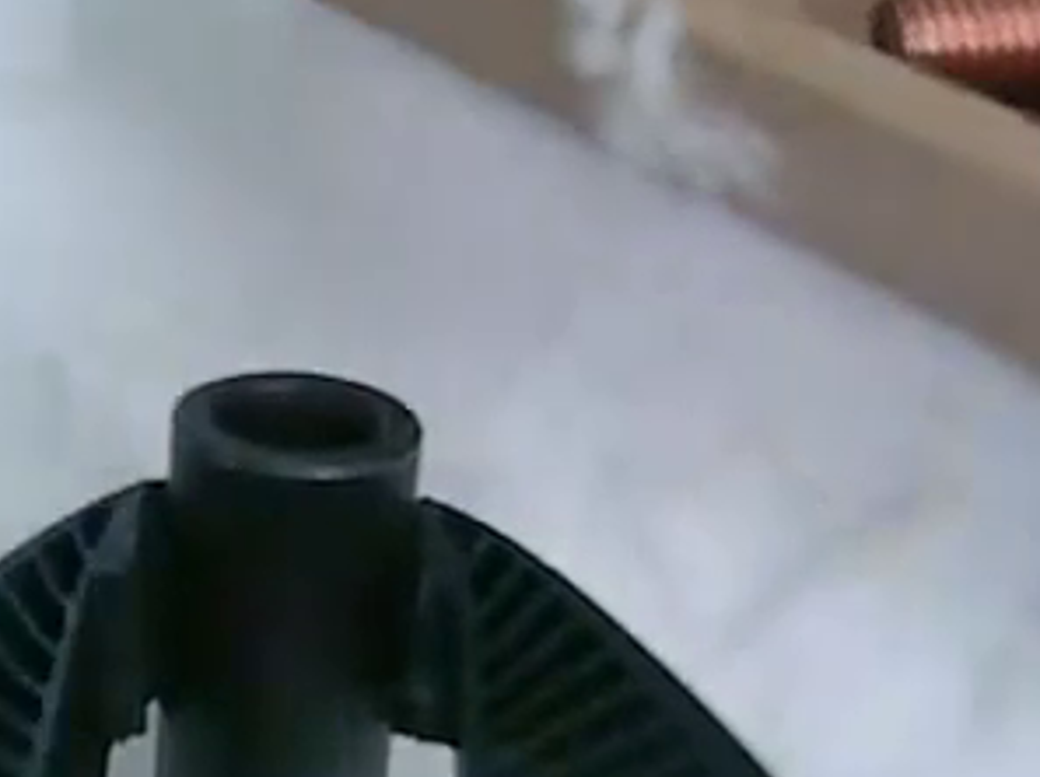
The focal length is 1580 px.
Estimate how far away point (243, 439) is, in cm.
12.4
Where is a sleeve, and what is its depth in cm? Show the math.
Pixel: (288, 631)
Opposite edges: (175, 624), (412, 636)
Apparent size = √((412 - 175)² + (636 - 624)²) = 237 px
Physical size ≈ 1.8 cm
Depth = focal length · physical size / apparent size = 1580 · 1.8 / 237 = 12.0 cm
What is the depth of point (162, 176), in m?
0.18
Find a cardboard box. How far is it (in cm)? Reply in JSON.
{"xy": [856, 208], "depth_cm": 13.7}
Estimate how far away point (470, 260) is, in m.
0.17
